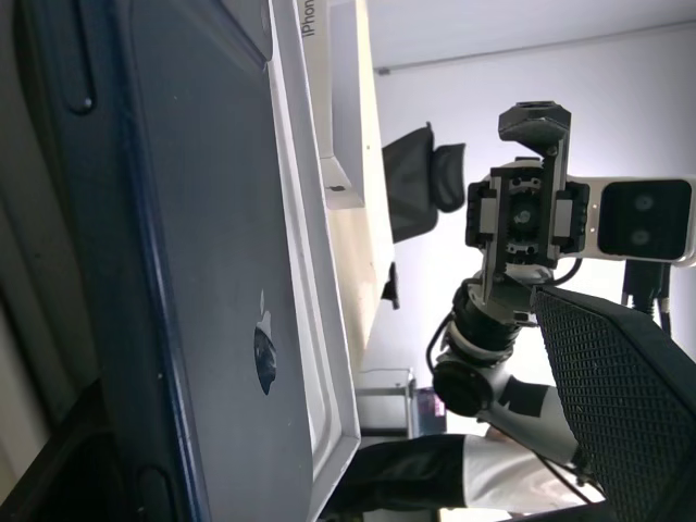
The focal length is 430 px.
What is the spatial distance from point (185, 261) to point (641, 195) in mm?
227

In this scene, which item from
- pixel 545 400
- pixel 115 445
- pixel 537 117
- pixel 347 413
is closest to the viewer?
pixel 115 445

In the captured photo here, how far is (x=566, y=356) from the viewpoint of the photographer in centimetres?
8.7

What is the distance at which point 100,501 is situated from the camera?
0.067 meters

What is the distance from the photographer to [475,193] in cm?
23.3

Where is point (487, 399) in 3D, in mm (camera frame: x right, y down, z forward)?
(135, 137, 418)

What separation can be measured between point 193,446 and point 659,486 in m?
0.070

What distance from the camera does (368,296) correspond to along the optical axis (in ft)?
1.686

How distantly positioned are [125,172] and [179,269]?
0.017 meters

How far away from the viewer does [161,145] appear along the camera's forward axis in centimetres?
6.7

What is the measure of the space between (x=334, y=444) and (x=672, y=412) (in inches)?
9.52

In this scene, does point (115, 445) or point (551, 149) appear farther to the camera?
point (551, 149)

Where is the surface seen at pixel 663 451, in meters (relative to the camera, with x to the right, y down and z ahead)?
(0.045, 0.027, 0.060)

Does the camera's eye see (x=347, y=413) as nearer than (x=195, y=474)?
No

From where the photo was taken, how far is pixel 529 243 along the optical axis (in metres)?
0.229

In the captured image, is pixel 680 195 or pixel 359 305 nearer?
pixel 680 195

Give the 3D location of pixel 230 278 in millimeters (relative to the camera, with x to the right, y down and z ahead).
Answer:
(-25, 4, 91)

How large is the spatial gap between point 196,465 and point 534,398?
417 mm

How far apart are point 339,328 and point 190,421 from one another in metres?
0.208

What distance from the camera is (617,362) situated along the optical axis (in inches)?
2.77

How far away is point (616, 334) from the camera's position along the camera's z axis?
0.071 meters

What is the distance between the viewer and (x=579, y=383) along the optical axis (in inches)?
3.18

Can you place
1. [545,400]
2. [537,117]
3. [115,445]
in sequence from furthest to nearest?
[545,400] > [537,117] > [115,445]
